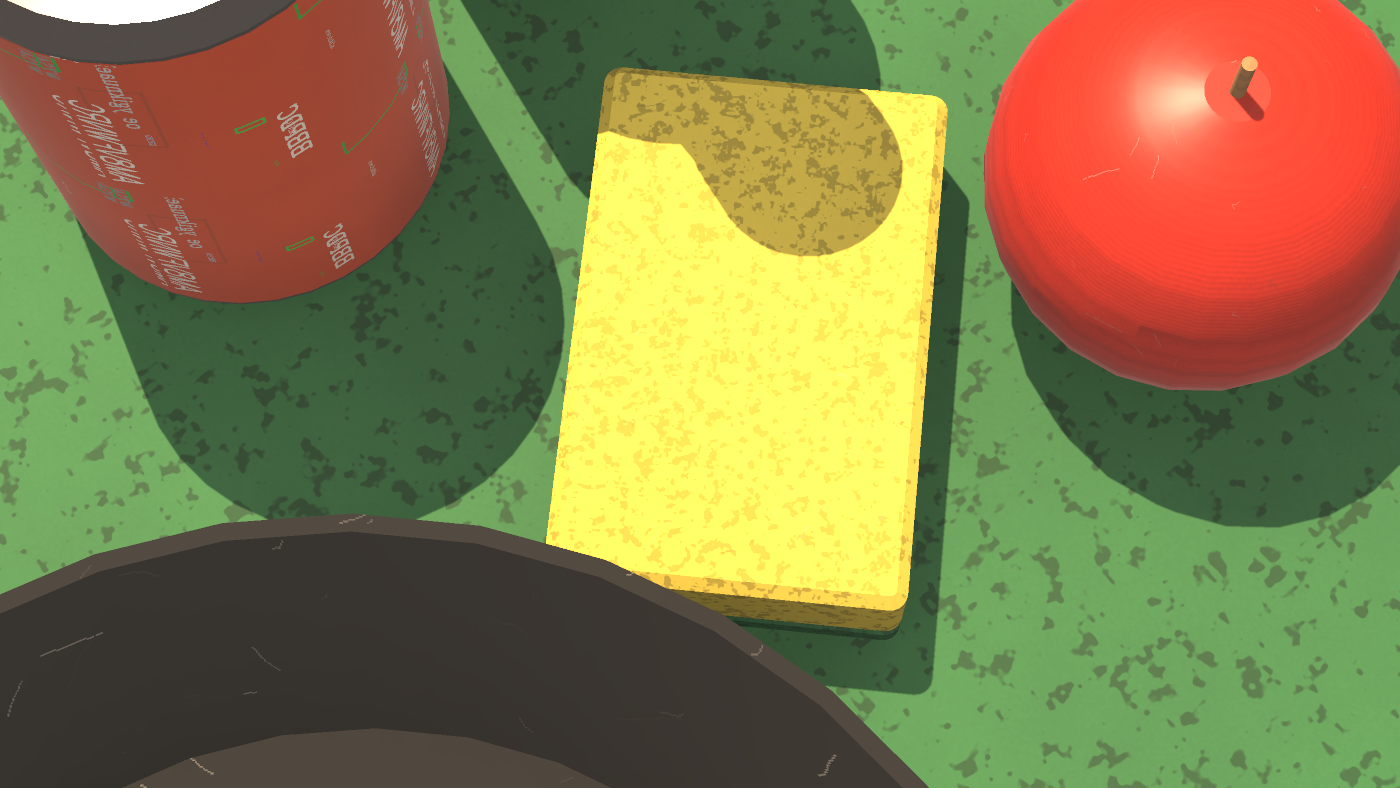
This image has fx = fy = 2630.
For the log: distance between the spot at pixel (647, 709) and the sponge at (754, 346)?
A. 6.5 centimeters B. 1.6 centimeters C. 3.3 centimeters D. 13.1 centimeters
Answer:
A
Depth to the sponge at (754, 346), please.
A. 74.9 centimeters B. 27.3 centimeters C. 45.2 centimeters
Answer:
C
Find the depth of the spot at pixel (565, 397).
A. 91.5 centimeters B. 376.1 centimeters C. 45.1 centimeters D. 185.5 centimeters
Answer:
C
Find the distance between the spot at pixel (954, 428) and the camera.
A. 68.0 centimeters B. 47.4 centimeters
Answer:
B
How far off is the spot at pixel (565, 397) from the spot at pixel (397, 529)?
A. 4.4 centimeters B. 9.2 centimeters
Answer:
A
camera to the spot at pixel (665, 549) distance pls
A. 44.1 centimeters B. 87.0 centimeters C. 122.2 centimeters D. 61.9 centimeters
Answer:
A
